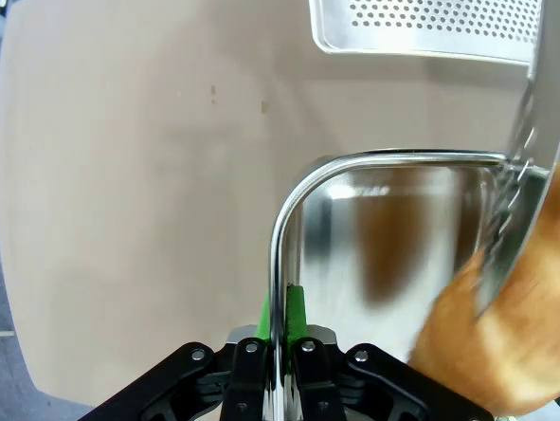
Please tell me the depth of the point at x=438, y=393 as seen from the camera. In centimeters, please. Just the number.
7.9

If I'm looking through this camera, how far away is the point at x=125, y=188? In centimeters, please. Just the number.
36.0

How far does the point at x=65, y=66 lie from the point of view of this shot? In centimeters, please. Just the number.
33.7

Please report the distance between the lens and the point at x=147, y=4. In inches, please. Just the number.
13.0

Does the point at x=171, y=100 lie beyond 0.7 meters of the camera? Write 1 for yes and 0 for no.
0

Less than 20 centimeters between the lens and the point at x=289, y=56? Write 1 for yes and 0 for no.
0

